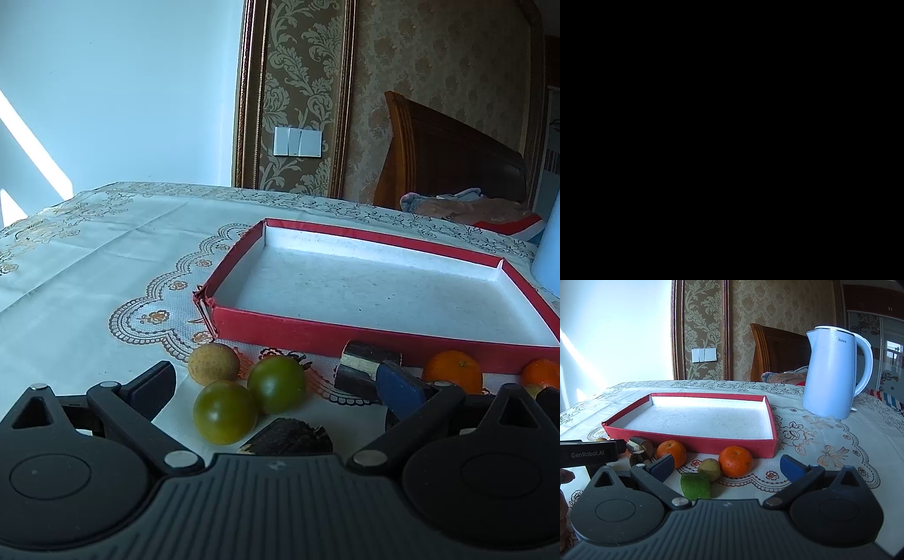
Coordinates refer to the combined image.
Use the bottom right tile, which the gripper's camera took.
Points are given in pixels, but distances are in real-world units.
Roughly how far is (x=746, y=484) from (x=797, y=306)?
1.913 metres

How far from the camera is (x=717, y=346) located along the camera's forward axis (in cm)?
103.1

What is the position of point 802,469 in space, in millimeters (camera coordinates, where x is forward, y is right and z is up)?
(94, 50, -35)

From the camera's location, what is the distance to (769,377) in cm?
113.6

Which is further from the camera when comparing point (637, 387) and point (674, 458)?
point (637, 387)

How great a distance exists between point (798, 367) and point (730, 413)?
138.4 cm

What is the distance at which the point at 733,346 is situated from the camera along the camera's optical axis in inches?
45.20

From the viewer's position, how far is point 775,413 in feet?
1.206

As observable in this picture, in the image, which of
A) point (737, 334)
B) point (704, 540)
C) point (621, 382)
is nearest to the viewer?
point (704, 540)

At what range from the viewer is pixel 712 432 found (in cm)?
29.4

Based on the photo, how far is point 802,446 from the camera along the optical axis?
25.1 centimetres

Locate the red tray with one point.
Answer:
(697, 441)

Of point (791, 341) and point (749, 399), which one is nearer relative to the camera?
point (749, 399)

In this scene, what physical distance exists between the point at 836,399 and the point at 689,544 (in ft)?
1.368

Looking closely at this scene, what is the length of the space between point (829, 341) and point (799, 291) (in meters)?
1.714

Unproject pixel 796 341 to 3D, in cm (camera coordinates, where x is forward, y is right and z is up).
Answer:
(139.2, 70.3, 75.2)

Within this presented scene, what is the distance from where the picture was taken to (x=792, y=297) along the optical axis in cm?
127.7

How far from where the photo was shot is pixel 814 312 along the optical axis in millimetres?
1531
